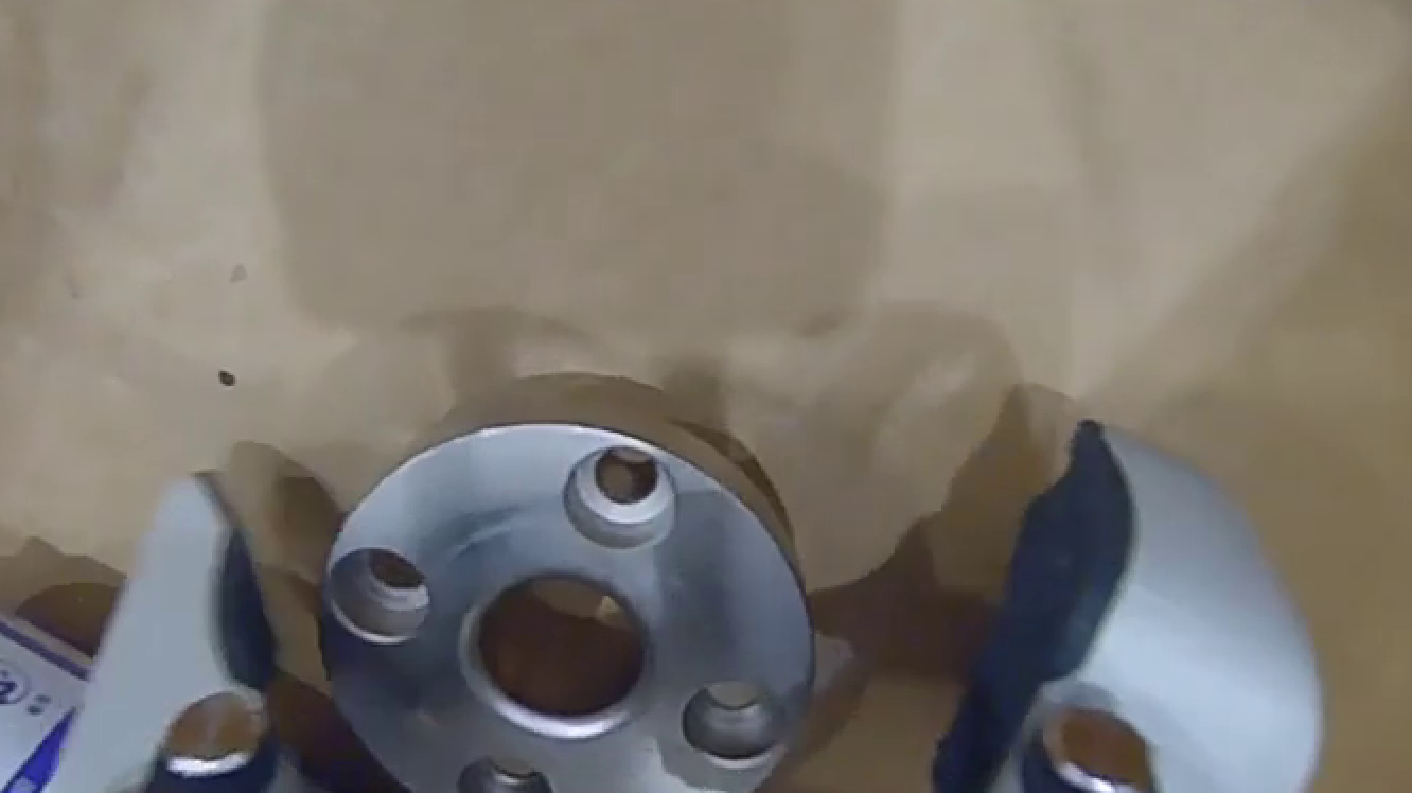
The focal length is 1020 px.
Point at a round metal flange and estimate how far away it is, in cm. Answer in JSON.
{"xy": [565, 624], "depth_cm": 12.2}
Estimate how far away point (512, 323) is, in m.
0.121
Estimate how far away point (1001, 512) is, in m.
0.125
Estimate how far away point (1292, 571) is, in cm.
12.3
